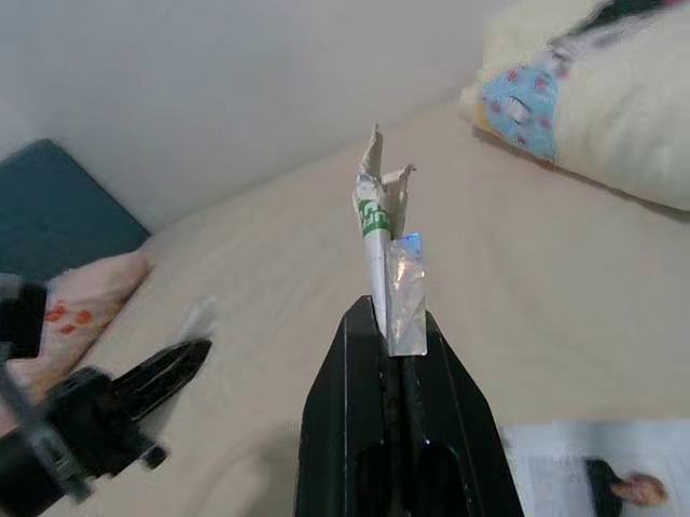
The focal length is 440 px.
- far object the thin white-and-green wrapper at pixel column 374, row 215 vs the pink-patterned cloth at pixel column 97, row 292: The pink-patterned cloth
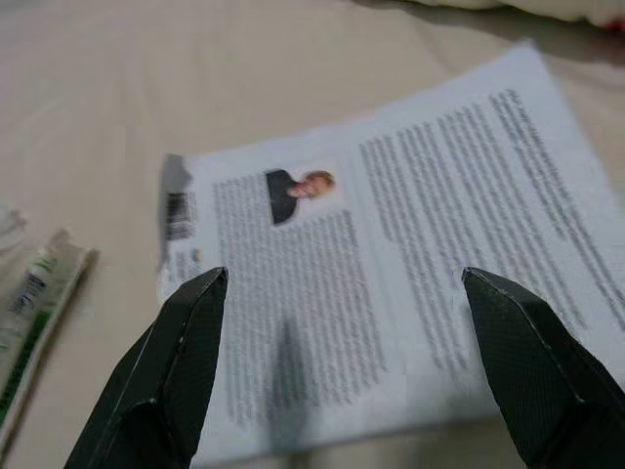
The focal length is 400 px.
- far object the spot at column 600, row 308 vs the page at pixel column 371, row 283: The page at pixel column 371, row 283
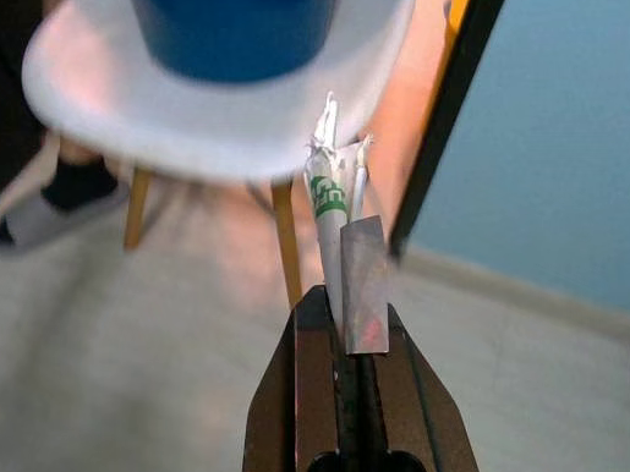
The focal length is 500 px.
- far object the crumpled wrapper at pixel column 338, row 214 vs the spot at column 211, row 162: The spot at column 211, row 162
